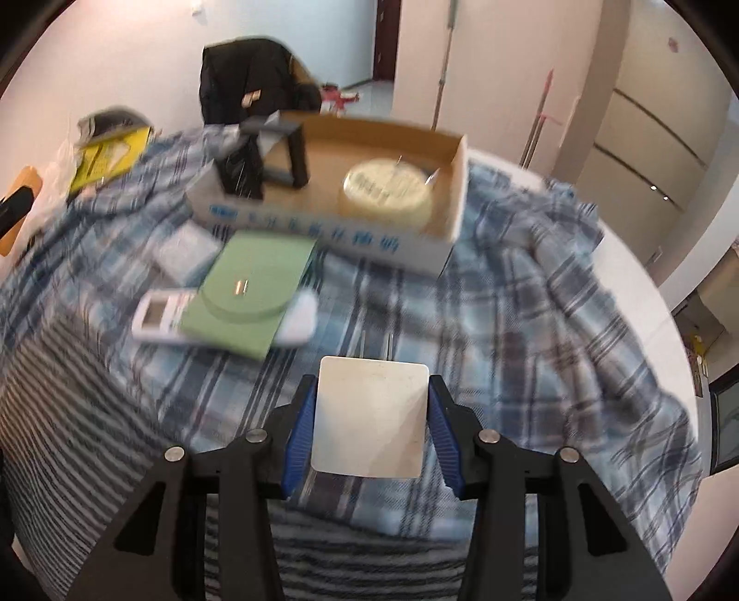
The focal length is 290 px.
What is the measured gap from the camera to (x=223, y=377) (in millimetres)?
160

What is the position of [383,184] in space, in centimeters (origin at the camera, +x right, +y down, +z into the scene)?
(1.1, -9.1, 19.4)

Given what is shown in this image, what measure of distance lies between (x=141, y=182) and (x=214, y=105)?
1197 millimetres

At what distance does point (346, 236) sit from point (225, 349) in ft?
0.381

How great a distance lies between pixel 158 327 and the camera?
0.158m

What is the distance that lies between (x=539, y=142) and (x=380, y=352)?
1543 mm

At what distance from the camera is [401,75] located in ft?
3.657

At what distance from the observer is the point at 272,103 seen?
40.89 inches

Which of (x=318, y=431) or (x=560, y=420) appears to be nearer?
(x=318, y=431)

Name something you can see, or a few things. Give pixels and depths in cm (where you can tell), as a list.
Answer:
- round cream tin (387, 190): 19.1 cm
- cardboard box (451, 180)
- black stand (282, 157)
- white power adapter (371, 416): 10.9 cm
- green scale (252, 289): 16.5 cm
- white remote (162, 317): 16.2 cm

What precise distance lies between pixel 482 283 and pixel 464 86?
1.425 metres

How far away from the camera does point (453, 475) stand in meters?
0.070

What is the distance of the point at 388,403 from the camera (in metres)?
0.110

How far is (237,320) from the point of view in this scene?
0.153 metres

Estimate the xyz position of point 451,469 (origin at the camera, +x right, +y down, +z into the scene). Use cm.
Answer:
(2.5, 4.8, 7.3)

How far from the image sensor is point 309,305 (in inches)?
6.80

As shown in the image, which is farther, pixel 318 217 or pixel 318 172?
pixel 318 172

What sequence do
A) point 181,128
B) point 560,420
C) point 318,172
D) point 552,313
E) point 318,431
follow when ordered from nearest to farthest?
1. point 318,431
2. point 560,420
3. point 552,313
4. point 318,172
5. point 181,128
